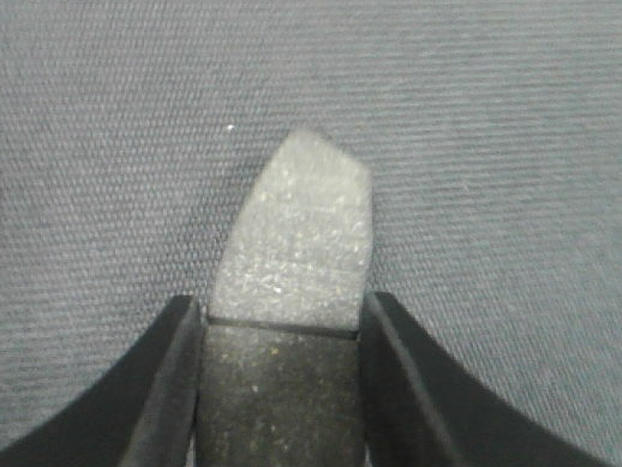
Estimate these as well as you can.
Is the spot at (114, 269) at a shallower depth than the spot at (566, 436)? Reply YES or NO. YES
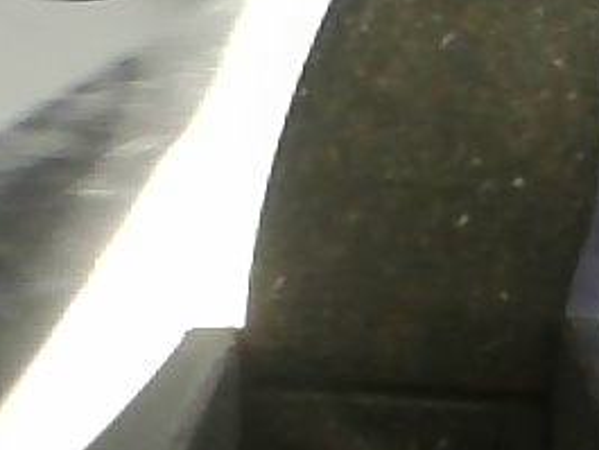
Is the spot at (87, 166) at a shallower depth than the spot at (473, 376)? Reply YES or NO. NO
